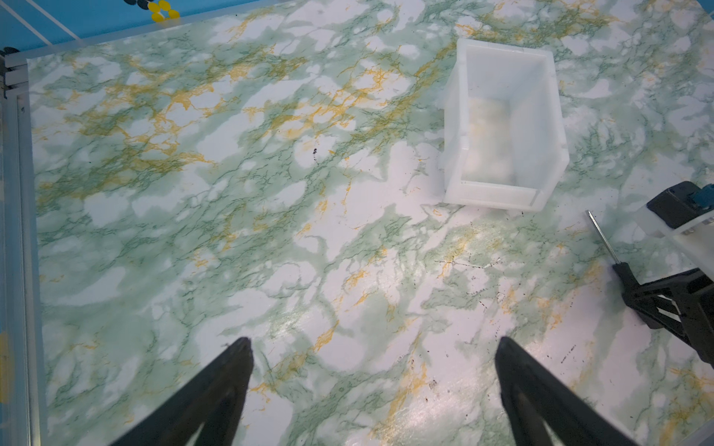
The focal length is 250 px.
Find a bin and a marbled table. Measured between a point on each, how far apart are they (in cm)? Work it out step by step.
Bin: pixel (502, 199), depth ≈ 29.7 cm
Marbled table: pixel (270, 231), depth ≈ 30.3 cm
Offset across the image ≈ 28.0 cm
Depth offset = 30.3 - 29.7 = 0.6 cm
Distance = √(offset across the image² + depth offset²) = √(28.0² + 0.6²) = 28.0 cm
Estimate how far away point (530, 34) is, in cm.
42.2
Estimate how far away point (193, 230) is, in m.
0.30
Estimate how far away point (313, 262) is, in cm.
29.6
